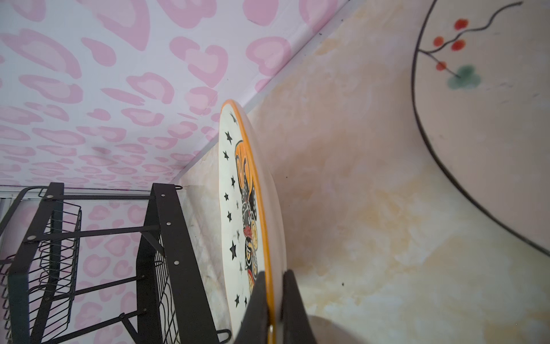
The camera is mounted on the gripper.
Query: is the spot at (168,84) nearer to camera compared to the spot at (369,208)
a) Yes
b) No
Result: b)
Query: From this vantage point, how far off is the spot at (267,332)?
a) 3 inches
b) 4 inches
Result: a)
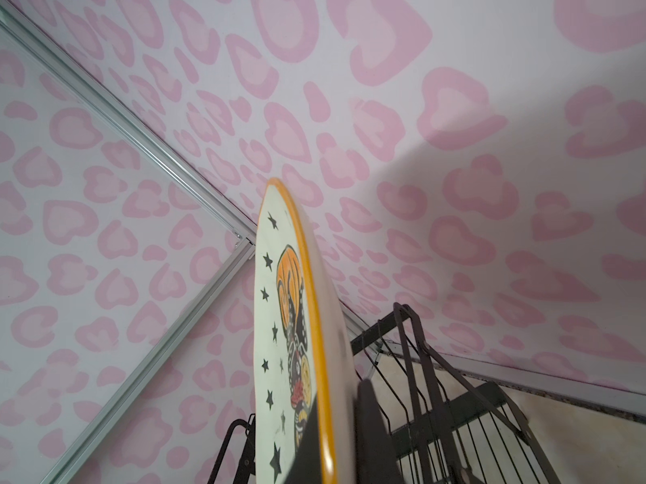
Query: is the spot at (42,252) nearer to camera compared to the spot at (531,77)
a) Yes
b) No
Result: b)
Query: From this vantage point, how far off is the spot at (447,39)?
a) 4 inches
b) 3 inches
c) 7 inches
d) 11 inches
Result: c)
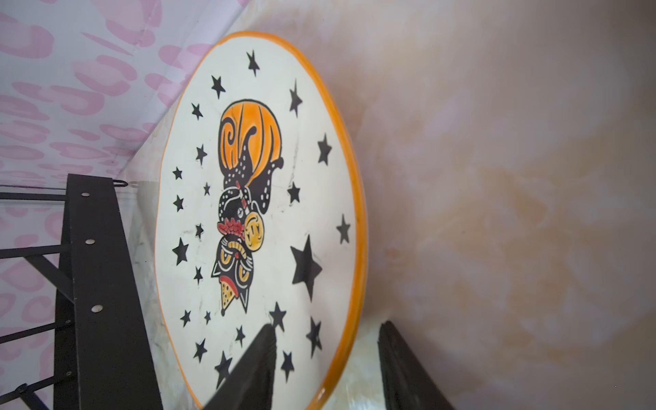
Query: is the spot at (276,313) nearer to camera compared to the spot at (559,136)
a) No
b) Yes
Result: a)
Query: From this vantage point, how far off is the spot at (150,226)?
a) 2 inches
b) 7 inches
c) 12 inches
d) 4 inches
Result: c)
